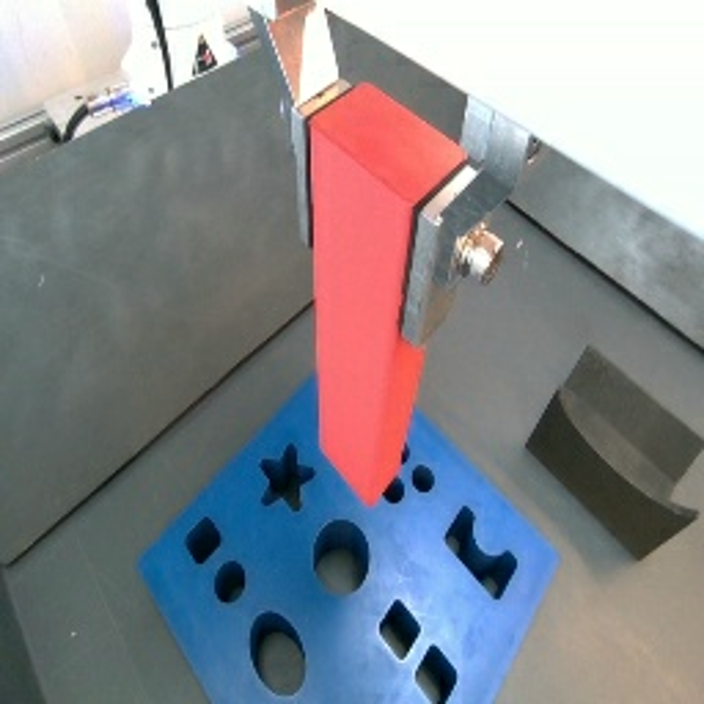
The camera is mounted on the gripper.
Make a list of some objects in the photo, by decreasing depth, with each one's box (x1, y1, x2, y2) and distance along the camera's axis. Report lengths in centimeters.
1. dark gray curved block: [528, 349, 704, 558]; 42.2 cm
2. blue shape sorting board: [140, 380, 558, 704]; 31.2 cm

